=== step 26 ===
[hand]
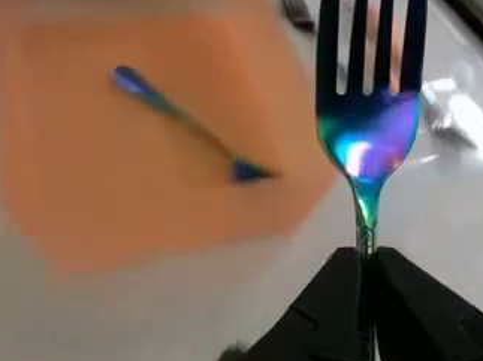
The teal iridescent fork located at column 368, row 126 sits 97mm from the camera.
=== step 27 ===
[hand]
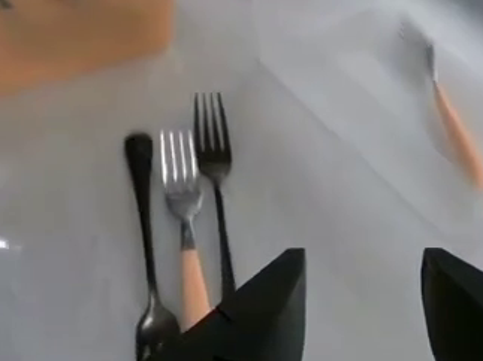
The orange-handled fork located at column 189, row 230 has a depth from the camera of 323mm.
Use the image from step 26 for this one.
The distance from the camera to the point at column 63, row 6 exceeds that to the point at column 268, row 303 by 133mm.
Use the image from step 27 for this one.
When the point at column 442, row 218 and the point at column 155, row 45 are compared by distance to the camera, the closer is the point at column 442, row 218.
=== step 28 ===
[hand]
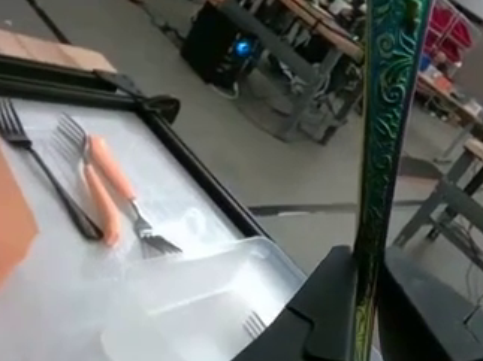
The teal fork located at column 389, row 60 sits 82mm from the camera.
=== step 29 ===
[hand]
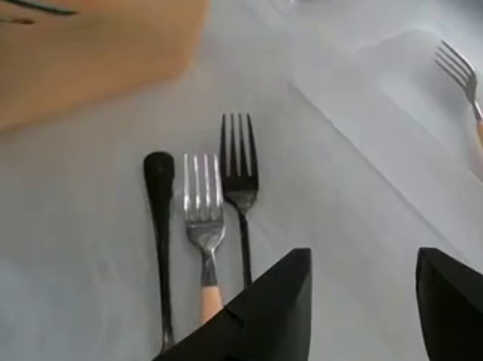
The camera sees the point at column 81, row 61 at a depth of 398mm.
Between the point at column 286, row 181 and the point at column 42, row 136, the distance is 164mm.
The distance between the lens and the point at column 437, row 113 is 382mm.
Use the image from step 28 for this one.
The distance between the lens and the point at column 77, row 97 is 684mm.
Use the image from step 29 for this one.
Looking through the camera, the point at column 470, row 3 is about 420mm away.
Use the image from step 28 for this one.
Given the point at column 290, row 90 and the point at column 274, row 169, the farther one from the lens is the point at column 290, row 90.
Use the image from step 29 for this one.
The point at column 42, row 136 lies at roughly 351mm from the camera.
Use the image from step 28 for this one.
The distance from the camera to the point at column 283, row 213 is 2726mm.
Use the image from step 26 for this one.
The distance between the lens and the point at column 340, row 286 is 82mm.
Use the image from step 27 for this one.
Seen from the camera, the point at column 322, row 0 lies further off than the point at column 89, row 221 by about 153mm.
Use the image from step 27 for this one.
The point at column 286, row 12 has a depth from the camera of 472mm.
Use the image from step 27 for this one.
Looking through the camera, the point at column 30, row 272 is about 312mm away.
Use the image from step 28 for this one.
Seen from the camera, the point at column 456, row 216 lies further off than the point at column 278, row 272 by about 2663mm.
